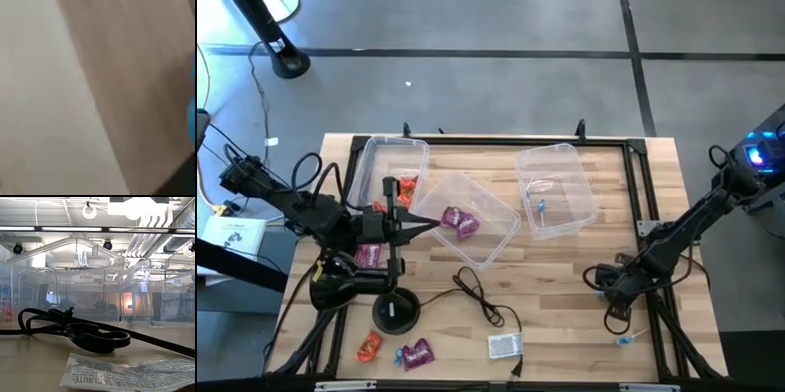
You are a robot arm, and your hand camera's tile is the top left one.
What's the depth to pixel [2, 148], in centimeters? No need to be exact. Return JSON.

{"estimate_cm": 15}

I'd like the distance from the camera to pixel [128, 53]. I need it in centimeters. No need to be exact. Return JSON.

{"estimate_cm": 11}

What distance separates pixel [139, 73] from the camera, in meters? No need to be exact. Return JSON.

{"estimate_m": 0.11}

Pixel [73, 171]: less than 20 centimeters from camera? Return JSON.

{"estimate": true}

